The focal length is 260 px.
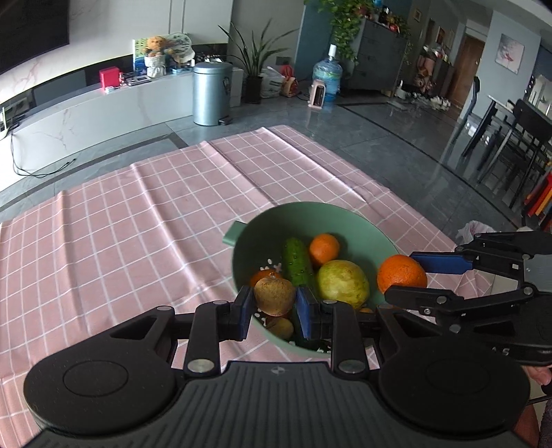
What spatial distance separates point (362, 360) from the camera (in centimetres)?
6.1

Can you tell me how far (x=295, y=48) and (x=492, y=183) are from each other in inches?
92.54

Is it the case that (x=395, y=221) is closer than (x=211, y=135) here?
Yes

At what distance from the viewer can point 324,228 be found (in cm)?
34.6

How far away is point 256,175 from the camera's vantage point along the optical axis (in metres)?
0.49

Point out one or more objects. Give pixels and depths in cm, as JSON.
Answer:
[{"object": "small brown fruit", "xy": [275, 295], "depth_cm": 15.0}, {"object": "yellow-green pear", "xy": [342, 283], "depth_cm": 27.5}, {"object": "green bowl", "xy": [311, 217], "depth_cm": 33.8}, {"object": "pink checked cloth", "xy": [138, 224], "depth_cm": 36.8}, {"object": "cucumber", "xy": [297, 264], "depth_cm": 29.7}]

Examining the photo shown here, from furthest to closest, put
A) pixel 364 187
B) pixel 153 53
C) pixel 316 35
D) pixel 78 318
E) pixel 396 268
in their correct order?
pixel 316 35 > pixel 153 53 > pixel 364 187 > pixel 78 318 > pixel 396 268

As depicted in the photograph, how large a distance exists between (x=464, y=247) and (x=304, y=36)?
2.64 metres

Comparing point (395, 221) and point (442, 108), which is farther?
point (442, 108)

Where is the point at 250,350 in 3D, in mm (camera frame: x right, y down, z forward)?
(-30, 135, 266)

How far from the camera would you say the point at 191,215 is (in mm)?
398

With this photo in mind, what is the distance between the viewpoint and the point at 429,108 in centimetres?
347.9

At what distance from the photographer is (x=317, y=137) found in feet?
5.33

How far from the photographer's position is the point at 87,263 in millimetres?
300

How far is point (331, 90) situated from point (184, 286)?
94.77 inches

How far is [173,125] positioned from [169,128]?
0.04 metres

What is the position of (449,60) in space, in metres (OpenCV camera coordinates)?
(3.599, -3.551, 3.580)

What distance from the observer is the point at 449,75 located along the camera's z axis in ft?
12.17
